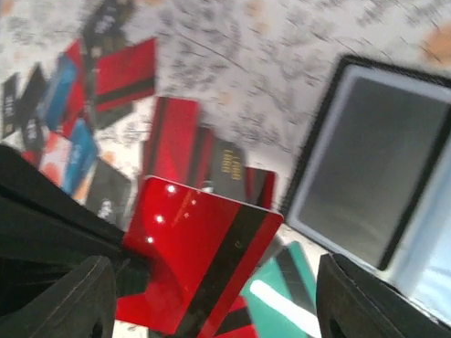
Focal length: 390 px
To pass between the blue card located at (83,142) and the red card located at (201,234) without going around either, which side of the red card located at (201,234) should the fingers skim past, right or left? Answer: left
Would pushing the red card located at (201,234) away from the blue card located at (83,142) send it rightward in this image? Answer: yes
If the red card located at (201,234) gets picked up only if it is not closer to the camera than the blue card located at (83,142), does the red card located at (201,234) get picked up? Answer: no
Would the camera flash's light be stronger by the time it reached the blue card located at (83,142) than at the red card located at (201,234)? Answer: no
